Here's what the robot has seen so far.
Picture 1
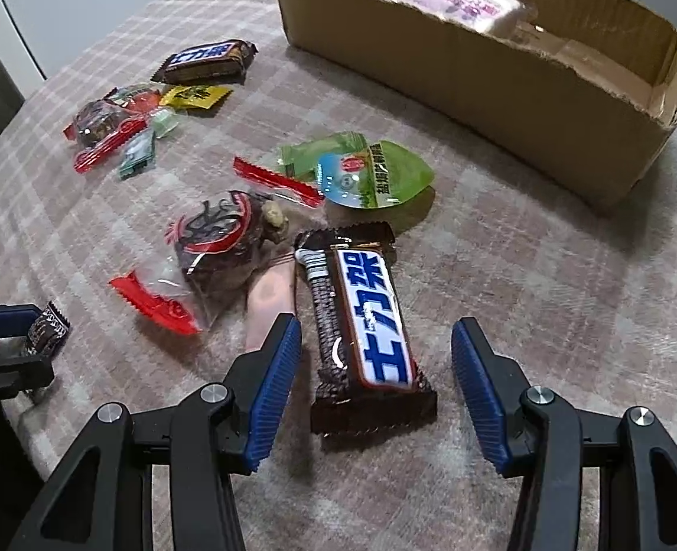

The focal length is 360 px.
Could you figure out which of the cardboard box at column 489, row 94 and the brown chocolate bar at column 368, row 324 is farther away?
The cardboard box
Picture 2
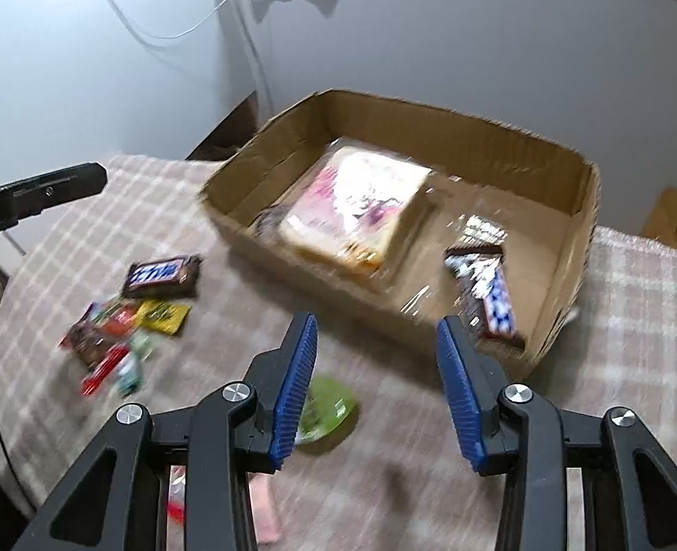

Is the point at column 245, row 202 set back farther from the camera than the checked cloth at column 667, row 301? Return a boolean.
True
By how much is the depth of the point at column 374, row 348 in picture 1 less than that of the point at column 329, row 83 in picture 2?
57.6 cm
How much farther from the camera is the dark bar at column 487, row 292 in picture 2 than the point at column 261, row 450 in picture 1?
12.5 cm
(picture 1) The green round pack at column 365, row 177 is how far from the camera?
14.6 cm
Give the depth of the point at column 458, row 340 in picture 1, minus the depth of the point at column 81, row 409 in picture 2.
-12.6 cm
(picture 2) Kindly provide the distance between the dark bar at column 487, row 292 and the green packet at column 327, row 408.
11.4 cm
